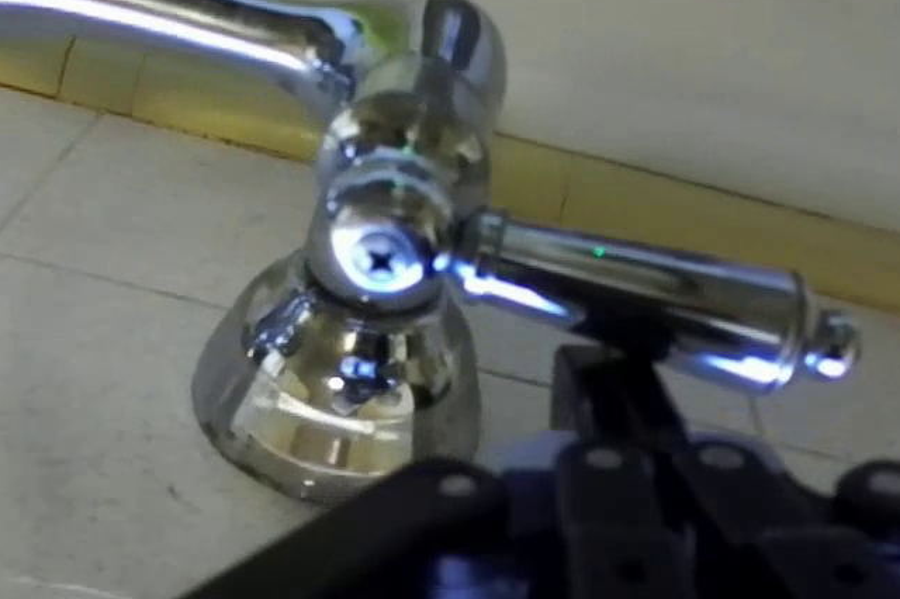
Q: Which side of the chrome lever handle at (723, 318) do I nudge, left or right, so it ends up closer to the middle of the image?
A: right
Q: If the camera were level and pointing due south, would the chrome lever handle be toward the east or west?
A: west
